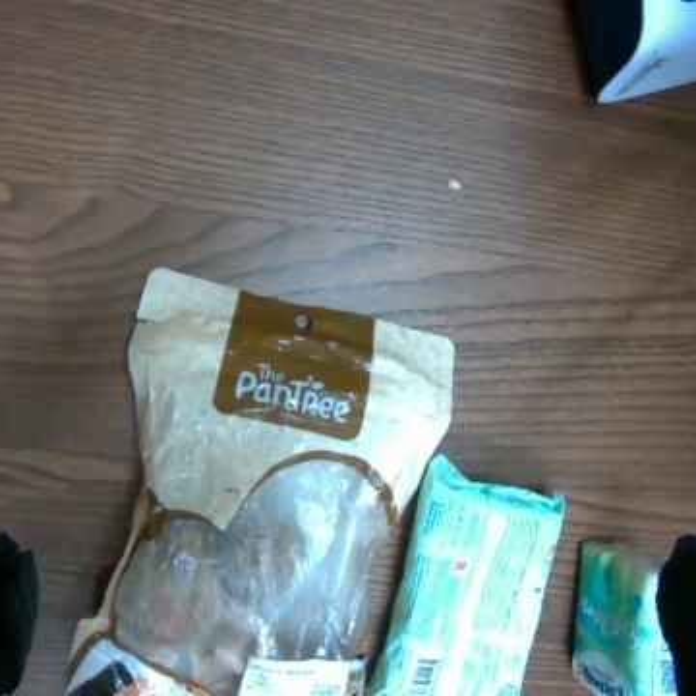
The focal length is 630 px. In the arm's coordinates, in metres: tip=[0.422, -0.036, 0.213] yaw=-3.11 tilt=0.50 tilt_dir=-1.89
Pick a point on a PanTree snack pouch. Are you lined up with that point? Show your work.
PanTree snack pouch: at (296, 395)
Where the gripper would land: (246, 429)
Error right in the picture ≈ 0.022 m
Error up in the picture ≈ 0.014 m
Picture right, in the arm's axes = (cos(yaw), sin(yaw)) = (cos(-3.11), sin(-3.11)) = (-1.000, -0.032)
Picture up, in the arm's axes = (-sin(yaw), cos(yaw)) = (0.032, -1.000)
Move = error right · picture right + error up · picture up = 0.022 · (-1.000, -0.032) + 0.014 · (0.032, -1.000) = (-0.022, -0.015) m
New position = tip + move = (0.422, -0.036) + (-0.022, -0.015) = (0.400, -0.051) m
Length of the move = √((-0.022)² + (-0.015)²) = 0.027 m
Lined up (within 0.02 m)? 0.027 ≥ 0.02, so no
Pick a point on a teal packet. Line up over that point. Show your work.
Teal packet: at (486, 534)
Where the gripper would land: (246, 429)
Error right in the picture ≈ 0.116 m
Error up in the picture ≈ -0.053 m
Picture right, in the arm's axes = (cos(yaw), sin(yaw)) = (cos(-3.11), sin(-3.11)) = (-1.000, -0.032)
Picture up, in the arm's axes = (-sin(yaw), cos(yaw)) = (0.032, -1.000)
Move = error right · picture right + error up · picture up = 0.116 · (-1.000, -0.032) + (-0.053) · (0.032, -1.000) = (-0.118, 0.049) m
New position = tip + move = (0.422, -0.036) + (-0.118, 0.049) = (0.304, 0.013) m
Length of the move = √((-0.118)² + 0.049²) = 0.128 m
Lined up already (within 0.02 m)? 0.128 ≥ 0.02, so no
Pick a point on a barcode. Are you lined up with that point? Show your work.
Barcode: at (426, 666)
Where the gripper would land: (246, 429)
Error right in the picture ≈ 0.088 m
Error up in the picture ≈ -0.117 m
Picture right, in the arm's axes = (cos(yaw), sin(yaw)) = (cos(-3.11), sin(-3.11)) = (-1.000, -0.032)
Picture up, in the arm's axes = (-sin(yaw), cos(yaw)) = (0.032, -1.000)
Move = error right · picture right + error up · picture up = 0.088 · (-1.000, -0.032) + (-0.117) · (0.032, -1.000) = (-0.092, 0.114) m
New position = tip + move = (0.422, -0.036) + (-0.092, 0.114) = (0.330, 0.078) m
Length of the move = √((-0.092)² + 0.114²) = 0.146 m
Lined up (within 0.02 m)? 0.146 ≥ 0.02, so no
